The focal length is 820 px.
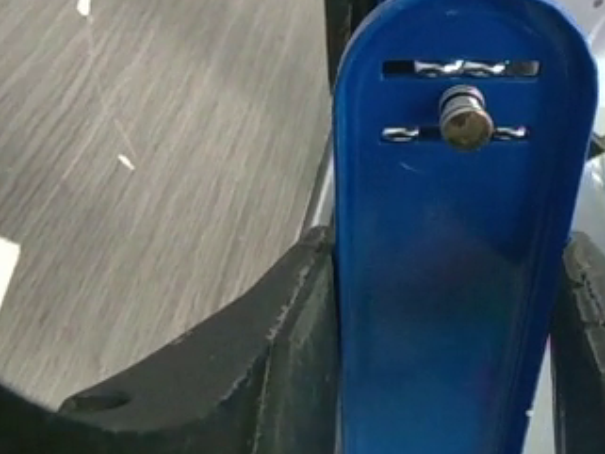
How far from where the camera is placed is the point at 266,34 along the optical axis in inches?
19.42

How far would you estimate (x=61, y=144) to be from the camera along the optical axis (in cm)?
36.0

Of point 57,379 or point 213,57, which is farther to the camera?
point 213,57

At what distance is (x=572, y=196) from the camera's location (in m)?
0.118

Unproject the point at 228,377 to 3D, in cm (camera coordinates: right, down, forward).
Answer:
(-0.7, 1.4, 8.3)

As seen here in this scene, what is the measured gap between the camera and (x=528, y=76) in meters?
0.107

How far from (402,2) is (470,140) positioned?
0.021m

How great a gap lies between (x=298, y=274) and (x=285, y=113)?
360mm

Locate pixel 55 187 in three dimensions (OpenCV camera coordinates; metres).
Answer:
(-0.096, -0.017, 0.350)

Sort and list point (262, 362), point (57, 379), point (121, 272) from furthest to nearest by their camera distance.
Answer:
point (121, 272), point (57, 379), point (262, 362)

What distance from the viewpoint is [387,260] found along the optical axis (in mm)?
127

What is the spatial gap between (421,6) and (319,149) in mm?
381

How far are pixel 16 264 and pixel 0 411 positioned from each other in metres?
0.276

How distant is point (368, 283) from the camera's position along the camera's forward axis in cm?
13.0

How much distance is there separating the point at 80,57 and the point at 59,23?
1.8 centimetres

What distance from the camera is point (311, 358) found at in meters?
0.106

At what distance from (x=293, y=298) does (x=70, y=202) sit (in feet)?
0.852

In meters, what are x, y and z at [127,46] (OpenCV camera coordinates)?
(-0.083, -0.088, 0.409)

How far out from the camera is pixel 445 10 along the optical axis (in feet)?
0.335

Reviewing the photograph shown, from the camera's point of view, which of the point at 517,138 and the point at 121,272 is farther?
the point at 121,272

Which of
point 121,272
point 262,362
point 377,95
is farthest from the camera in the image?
point 121,272

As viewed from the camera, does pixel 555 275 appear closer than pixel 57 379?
Yes

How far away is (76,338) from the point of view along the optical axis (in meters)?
0.328
